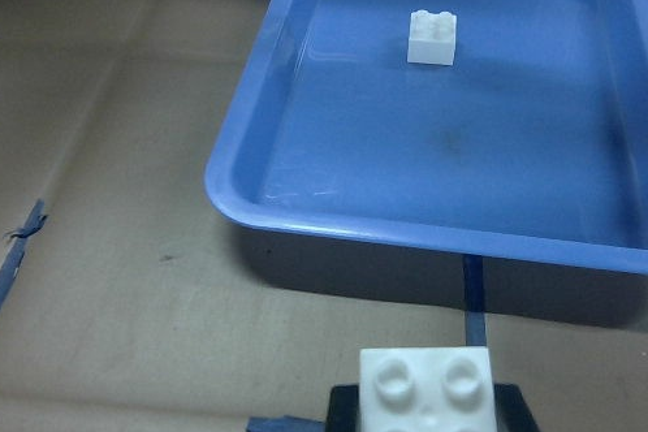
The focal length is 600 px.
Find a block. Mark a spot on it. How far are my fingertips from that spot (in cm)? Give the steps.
Where the fingertips would meet: pixel (425, 427), depth ≈ 16.0 cm
Block: pixel (427, 404), depth ≈ 13.9 cm
Ahead = object depth - fingertip depth = 13.9 - 16.0 = -2.1 cm
Right of the fingertips ≈ -0.1 cm
Down from the fingertips ≈ -1.3 cm
Straight-line distance = √(ahead² + right² + down²) = √((-2.1)² + (-0.1)² + (-1.3)²) = 2.5 cm
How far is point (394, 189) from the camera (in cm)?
35.2
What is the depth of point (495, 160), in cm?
36.9
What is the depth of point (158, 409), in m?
0.269
